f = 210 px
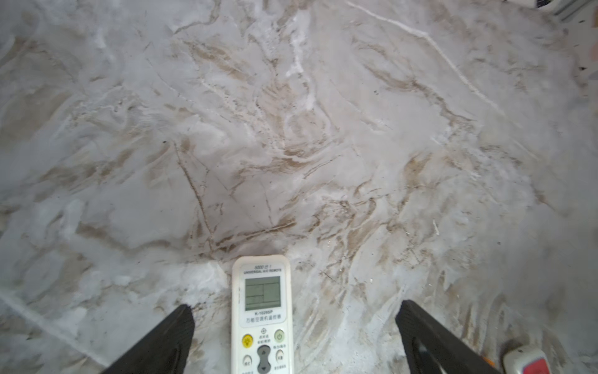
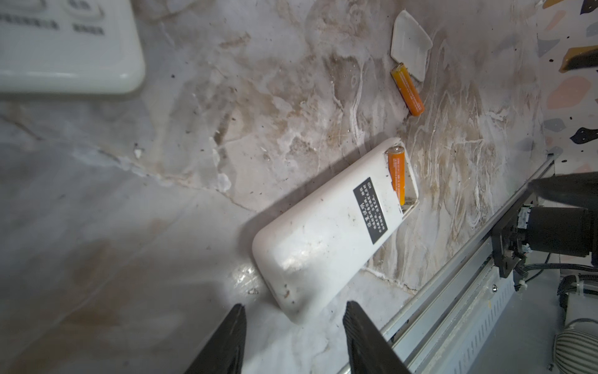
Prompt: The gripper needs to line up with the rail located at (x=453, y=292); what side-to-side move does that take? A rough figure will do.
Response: Right 18 cm.

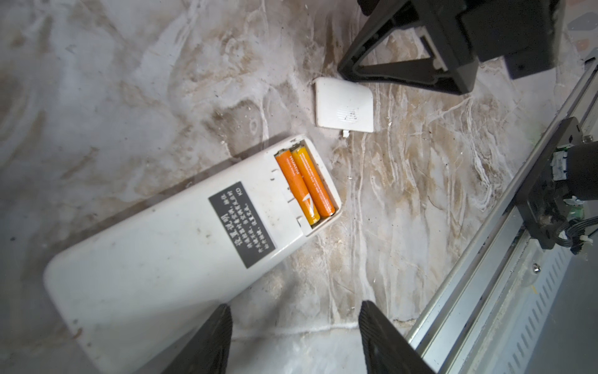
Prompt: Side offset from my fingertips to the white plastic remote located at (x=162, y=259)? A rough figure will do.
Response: Left 6 cm.

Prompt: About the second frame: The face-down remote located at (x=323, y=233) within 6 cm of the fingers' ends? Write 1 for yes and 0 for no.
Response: 1

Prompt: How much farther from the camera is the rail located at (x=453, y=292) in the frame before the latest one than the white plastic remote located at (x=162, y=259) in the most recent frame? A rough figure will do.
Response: 14 cm.

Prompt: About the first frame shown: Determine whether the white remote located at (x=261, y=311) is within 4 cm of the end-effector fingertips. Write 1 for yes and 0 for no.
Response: 0

